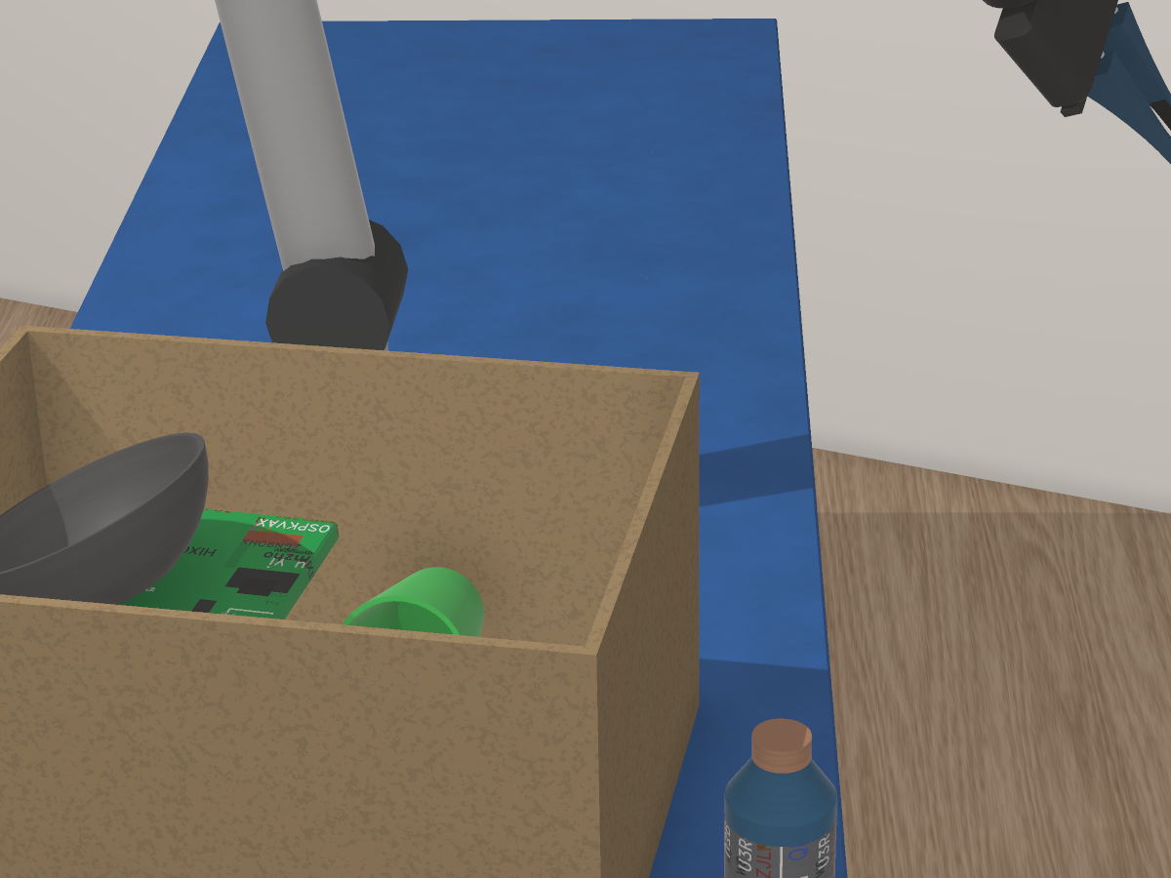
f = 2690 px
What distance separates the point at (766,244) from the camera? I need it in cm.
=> The depth is 221 cm.
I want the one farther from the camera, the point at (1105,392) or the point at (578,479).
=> The point at (1105,392) is the farther one.
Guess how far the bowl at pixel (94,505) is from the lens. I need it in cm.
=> Depth: 151 cm.
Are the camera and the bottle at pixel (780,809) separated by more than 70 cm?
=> Yes.
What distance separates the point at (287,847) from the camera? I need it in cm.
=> I'd estimate 132 cm.
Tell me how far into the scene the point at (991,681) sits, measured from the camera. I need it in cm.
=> Approximately 335 cm.
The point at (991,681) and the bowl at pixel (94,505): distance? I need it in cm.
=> They're about 202 cm apart.
